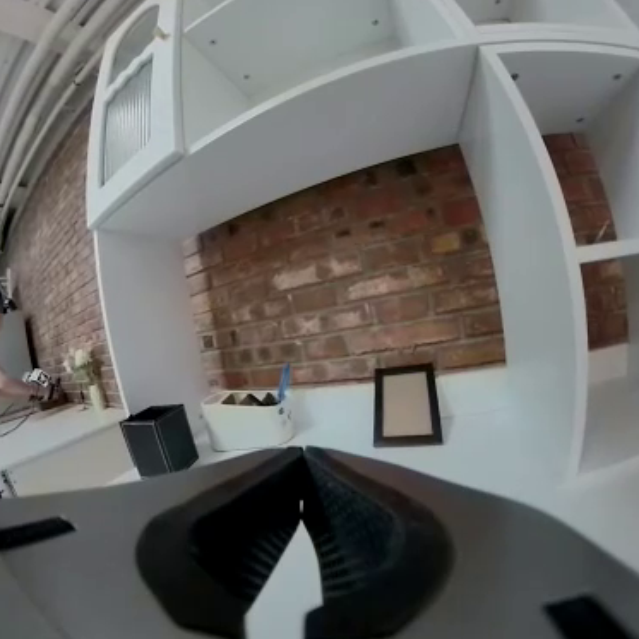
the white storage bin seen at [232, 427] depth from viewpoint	477 millimeters
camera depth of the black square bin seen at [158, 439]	379 millimeters
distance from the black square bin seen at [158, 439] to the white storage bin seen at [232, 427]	143 millimeters
